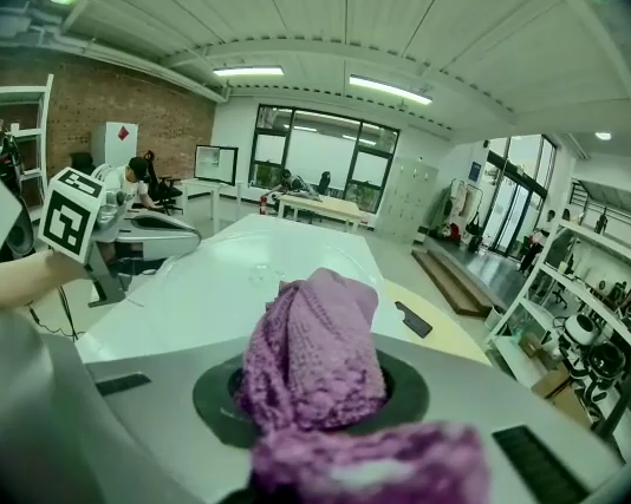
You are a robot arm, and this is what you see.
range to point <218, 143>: 3.951 m
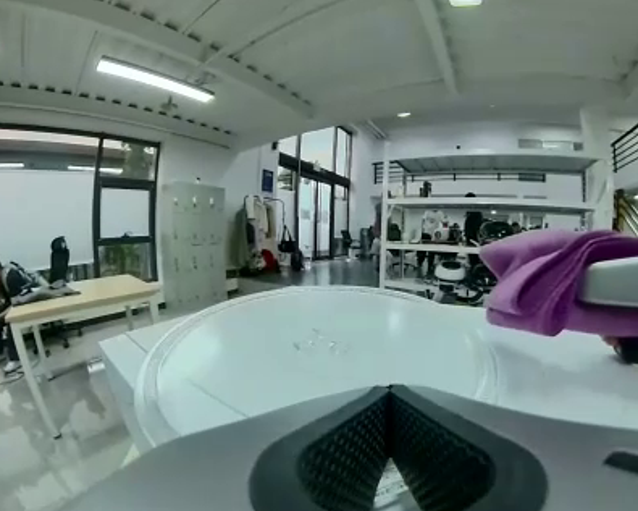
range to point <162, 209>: 3.531 m
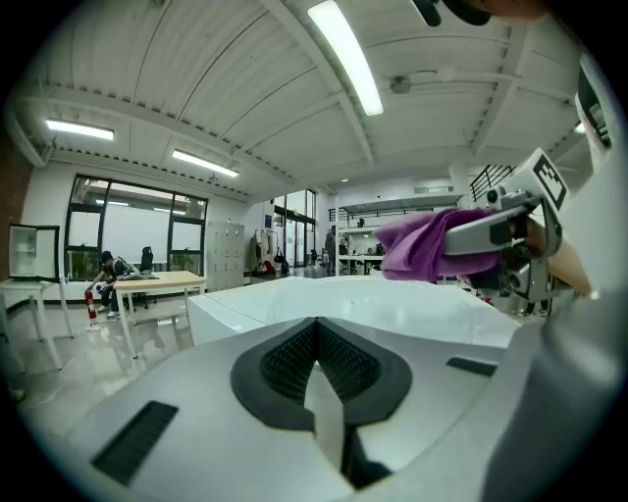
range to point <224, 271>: 3.433 m
